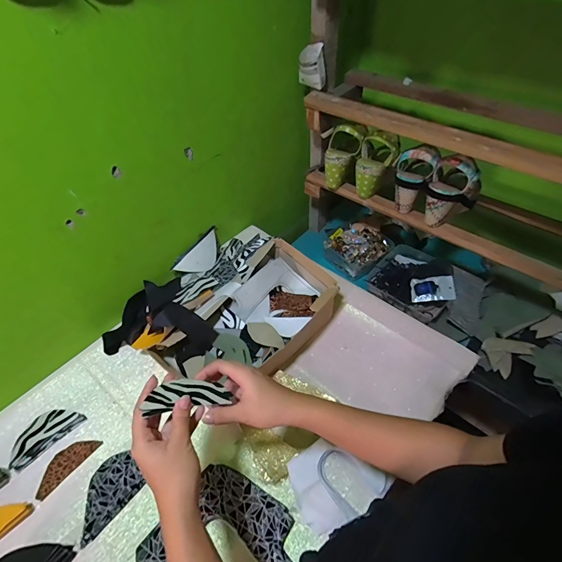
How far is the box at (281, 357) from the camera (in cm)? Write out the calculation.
Edge pixels: (171, 375), (306, 255)
Real size ≈ 35.1 cm
Apparent size = √((306 - 171)² + (375 - 255)²) = 181 px
Focal length ≈ 340 px
Depth = focal length · real size / apparent size = 340 · 35.1 / 181 = 65.9 cm
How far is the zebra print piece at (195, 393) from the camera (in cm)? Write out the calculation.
Edge pixels: (140, 405), (232, 393)
Real size ≈ 11.1 cm
Apparent size = √((232 - 140)² + (405 - 393)²) = 93 px
Depth = focal length · real size / apparent size = 340 · 11.1 / 93 = 40.6 cm
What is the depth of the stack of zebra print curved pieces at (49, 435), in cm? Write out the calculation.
Edge pixels: (8, 469), (79, 412)
Real size ≈ 15.8 cm
Apparent size = √((79 - 8)² + (469 - 412)²) = 91 px
Depth = focal length · real size / apparent size = 340 · 15.8 / 91 = 59.0 cm
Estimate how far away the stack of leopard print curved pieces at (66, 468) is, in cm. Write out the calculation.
Edge pixels: (35, 499), (97, 440)
Real size ≈ 14.2 cm
Apparent size = √((97 - 35)² + (499 - 440)²) = 86 px
Depth = focal length · real size / apparent size = 340 · 14.2 / 86 = 56.1 cm
